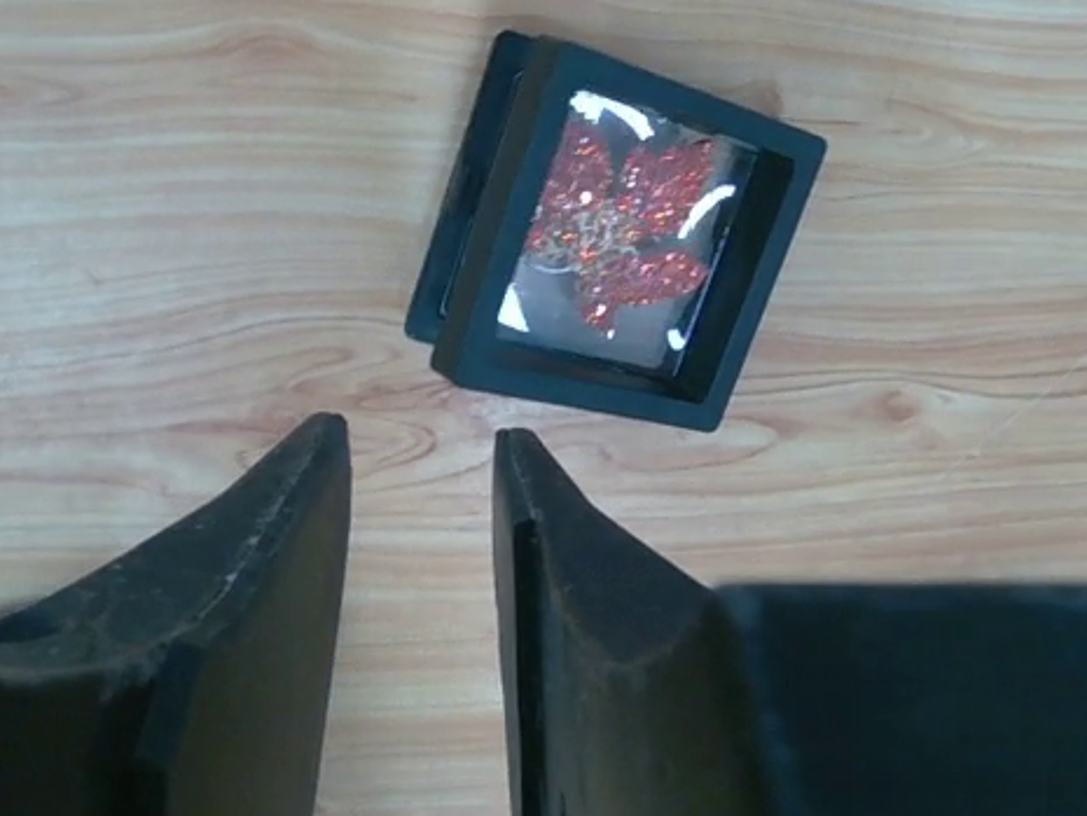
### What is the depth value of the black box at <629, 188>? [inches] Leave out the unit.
8.5

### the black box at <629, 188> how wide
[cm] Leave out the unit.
7.4

